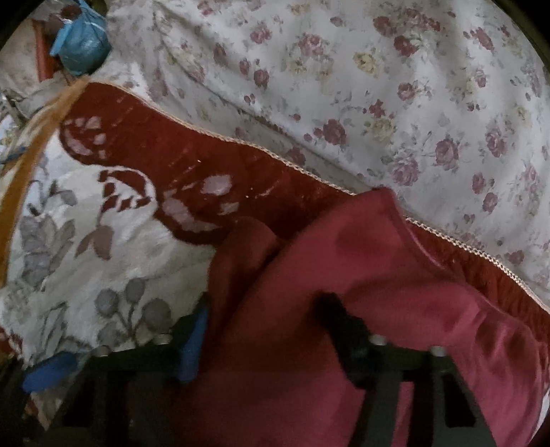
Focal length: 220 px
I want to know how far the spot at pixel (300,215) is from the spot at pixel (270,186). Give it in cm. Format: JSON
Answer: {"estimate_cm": 4.4}
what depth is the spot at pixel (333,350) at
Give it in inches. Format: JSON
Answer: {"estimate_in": 3.3}
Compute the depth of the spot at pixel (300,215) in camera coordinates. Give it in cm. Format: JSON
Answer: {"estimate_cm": 19.2}
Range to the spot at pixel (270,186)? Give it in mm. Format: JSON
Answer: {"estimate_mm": 212}
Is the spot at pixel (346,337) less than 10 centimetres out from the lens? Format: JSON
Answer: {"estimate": true}
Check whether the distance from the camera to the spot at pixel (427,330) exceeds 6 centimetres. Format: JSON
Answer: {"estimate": true}
